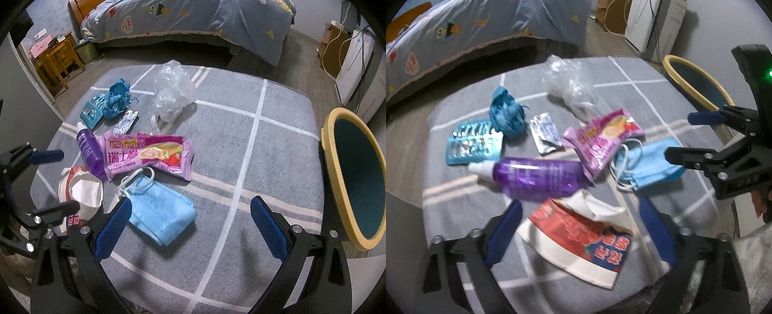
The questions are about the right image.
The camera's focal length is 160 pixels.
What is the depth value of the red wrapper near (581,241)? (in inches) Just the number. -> 4.8
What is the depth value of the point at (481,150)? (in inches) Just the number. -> 6.6
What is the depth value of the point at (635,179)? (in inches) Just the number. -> 6.2
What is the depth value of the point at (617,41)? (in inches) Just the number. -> 40.1
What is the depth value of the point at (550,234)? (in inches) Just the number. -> 4.8
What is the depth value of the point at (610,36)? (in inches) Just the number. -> 42.6
